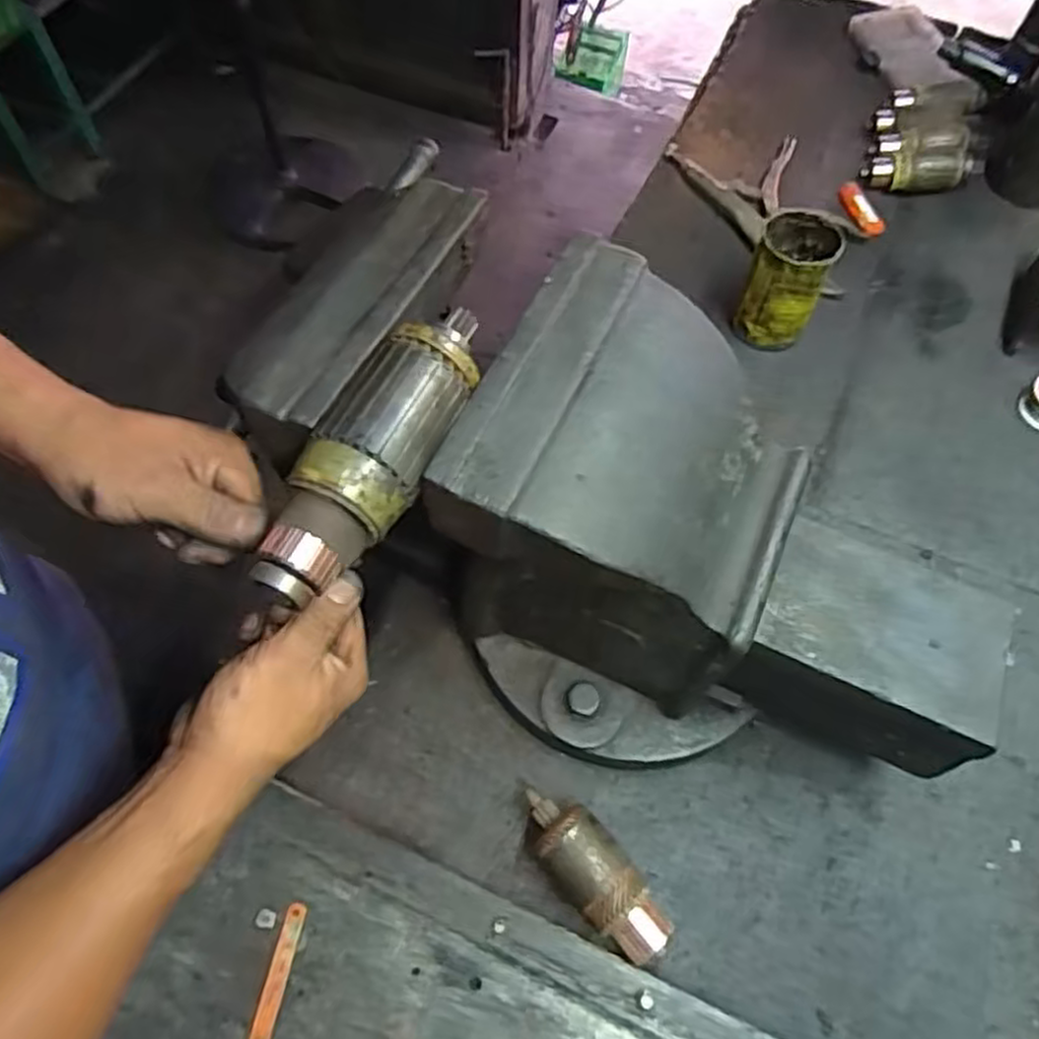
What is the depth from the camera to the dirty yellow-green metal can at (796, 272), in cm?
75.2
